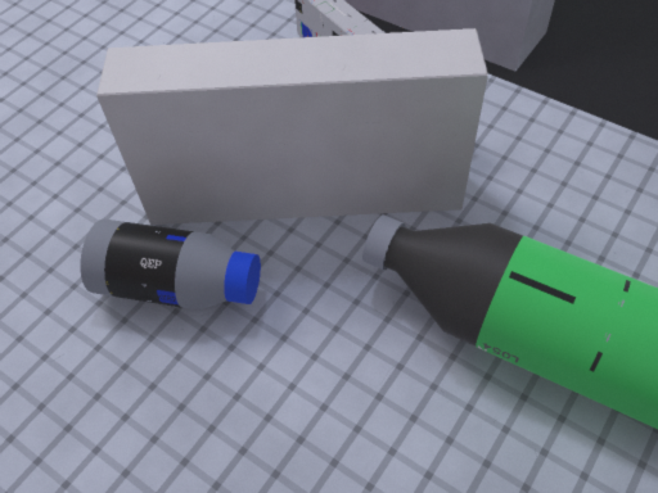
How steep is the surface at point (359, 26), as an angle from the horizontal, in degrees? 0
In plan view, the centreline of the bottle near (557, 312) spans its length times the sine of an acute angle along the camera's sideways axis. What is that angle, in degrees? 58
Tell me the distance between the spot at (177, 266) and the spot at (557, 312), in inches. 8
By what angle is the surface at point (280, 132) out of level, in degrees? 90
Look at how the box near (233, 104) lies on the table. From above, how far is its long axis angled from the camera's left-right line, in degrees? 2
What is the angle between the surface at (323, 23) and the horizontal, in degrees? 89
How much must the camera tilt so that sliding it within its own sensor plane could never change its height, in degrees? 35
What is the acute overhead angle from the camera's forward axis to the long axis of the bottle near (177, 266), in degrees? 75
